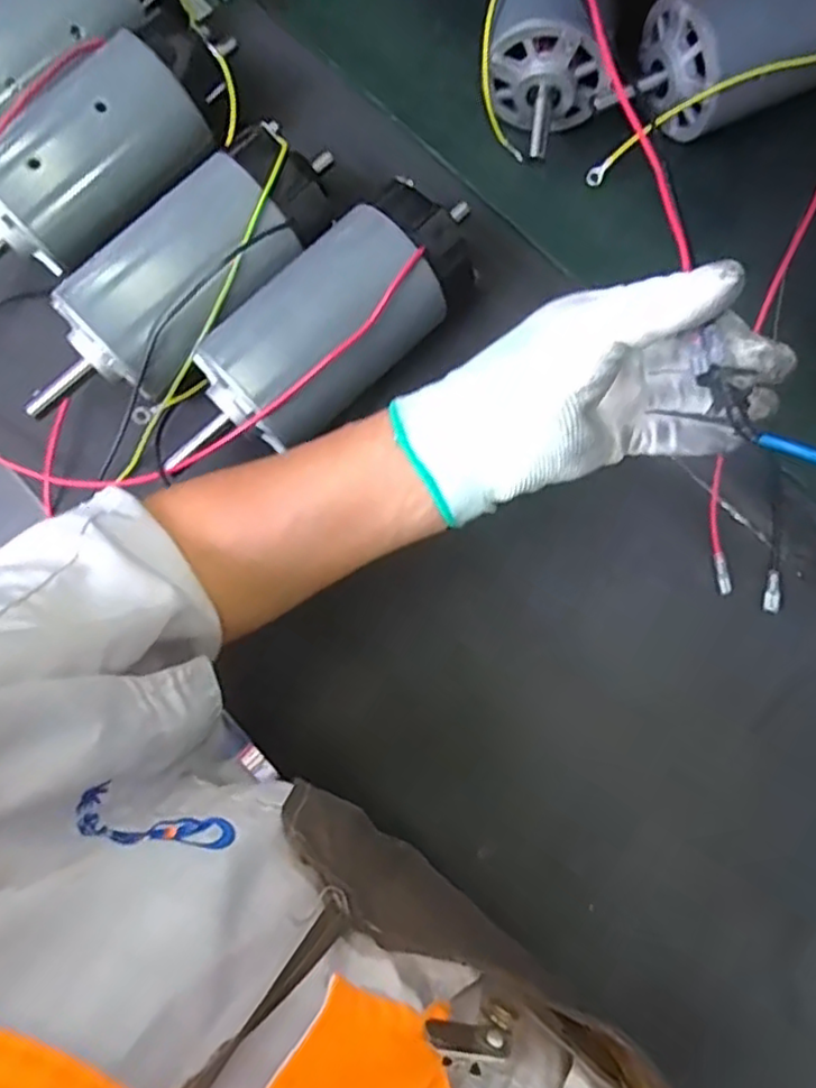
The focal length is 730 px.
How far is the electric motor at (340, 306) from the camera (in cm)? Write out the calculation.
Endpoints: (167, 467), (464, 204)
True size ≈ 22.9 cm
Size in the image = √((464 − 167)² + (467 − 204)²) = 397 px
Depth = focal length × true size ÷ size in the image = 730 × 22.9 ÷ 397 = 42.1 cm
